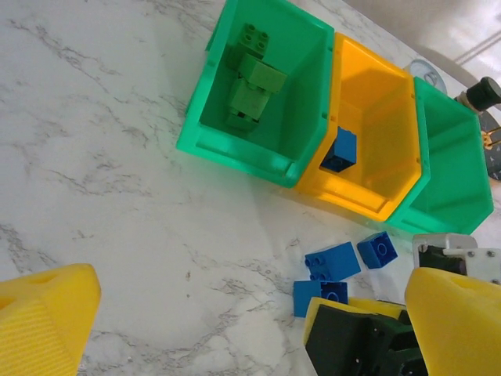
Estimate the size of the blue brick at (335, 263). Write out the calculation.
Actual span ≈ 4.8 cm
Edge pixels: (310, 271), (356, 257)
Span in the image = √((356 - 310)² + (271 - 257)²) = 48 px
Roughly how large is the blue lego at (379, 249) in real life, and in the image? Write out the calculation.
Actual span ≈ 3.7 cm
Edge pixels: (362, 258), (391, 244)
Span in the image = √((391 - 362)² + (258 - 244)²) = 32 px
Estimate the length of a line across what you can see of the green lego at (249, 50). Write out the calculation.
Actual span ≈ 3.1 cm
Edge pixels: (236, 43), (262, 57)
Span in the image = √((262 - 236)² + (57 - 43)²) = 30 px
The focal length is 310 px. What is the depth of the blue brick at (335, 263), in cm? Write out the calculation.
Depth = focal length · actual span / span in the image = 310 · 4.8 / 48 = 31.0 cm
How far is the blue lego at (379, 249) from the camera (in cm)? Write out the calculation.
Depth = focal length · actual span / span in the image = 310 · 3.7 / 32 = 35.8 cm
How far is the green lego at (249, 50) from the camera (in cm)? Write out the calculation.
Depth = focal length · actual span / span in the image = 310 · 3.1 / 30 = 32.0 cm
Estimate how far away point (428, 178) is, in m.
0.320
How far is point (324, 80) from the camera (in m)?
0.300
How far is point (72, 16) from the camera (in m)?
0.296
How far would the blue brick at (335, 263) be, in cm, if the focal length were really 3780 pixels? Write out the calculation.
Depth = focal length · actual span / span in the image = 3780 · 4.8 / 48 = 378.0 cm
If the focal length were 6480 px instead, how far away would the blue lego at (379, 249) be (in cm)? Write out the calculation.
Depth = focal length · actual span / span in the image = 6480 · 3.7 / 32 = 749.2 cm
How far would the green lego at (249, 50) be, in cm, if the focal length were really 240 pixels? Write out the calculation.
Depth = focal length · actual span / span in the image = 240 · 3.1 / 30 = 24.8 cm
